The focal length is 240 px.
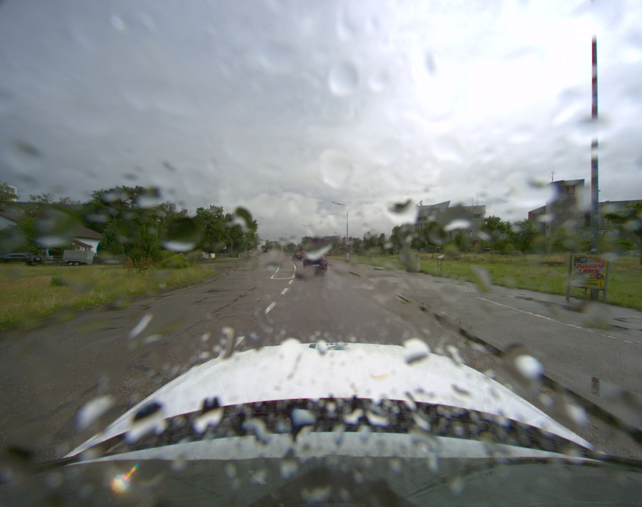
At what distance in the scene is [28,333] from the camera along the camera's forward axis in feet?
17.3

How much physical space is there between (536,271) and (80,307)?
68.2ft

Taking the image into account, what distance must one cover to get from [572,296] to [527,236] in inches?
1592

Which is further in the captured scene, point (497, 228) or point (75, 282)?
point (497, 228)

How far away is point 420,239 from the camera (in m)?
68.3

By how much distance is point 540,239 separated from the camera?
3750cm

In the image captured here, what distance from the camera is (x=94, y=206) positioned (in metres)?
59.2

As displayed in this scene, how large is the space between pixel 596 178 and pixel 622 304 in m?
3.20

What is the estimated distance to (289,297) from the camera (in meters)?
8.21

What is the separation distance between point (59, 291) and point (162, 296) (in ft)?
9.95

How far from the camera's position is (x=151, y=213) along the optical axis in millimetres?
60130

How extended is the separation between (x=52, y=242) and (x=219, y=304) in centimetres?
5127

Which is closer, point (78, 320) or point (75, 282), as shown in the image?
point (78, 320)

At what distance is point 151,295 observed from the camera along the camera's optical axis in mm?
9456

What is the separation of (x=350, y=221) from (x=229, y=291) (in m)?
27.5

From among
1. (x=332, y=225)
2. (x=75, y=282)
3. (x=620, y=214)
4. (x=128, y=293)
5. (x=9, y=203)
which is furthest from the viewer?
(x=9, y=203)

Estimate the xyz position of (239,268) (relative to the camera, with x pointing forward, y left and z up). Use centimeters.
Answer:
(2503, 900, -168)

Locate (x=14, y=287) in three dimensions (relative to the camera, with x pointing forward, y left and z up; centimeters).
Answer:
(820, 1062, -118)

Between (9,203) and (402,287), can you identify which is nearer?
(402,287)

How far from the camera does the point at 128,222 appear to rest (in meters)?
60.9

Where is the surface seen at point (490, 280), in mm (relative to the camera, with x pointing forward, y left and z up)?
(10203, -7009, -1201)

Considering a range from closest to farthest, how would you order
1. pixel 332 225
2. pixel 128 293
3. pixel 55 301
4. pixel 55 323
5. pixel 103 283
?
pixel 55 323 < pixel 55 301 < pixel 128 293 < pixel 103 283 < pixel 332 225

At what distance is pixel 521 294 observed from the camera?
723 cm
